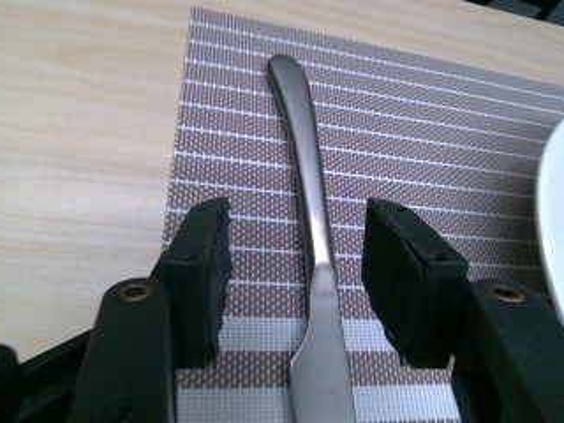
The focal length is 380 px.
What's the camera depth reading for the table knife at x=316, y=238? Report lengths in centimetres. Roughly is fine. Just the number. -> 15
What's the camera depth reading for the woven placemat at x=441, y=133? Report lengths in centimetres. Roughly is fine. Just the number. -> 20
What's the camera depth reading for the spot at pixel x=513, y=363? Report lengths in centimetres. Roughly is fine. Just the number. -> 6
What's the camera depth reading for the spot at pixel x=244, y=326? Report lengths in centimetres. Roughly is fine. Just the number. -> 13
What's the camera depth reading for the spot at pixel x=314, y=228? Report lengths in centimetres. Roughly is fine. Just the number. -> 15
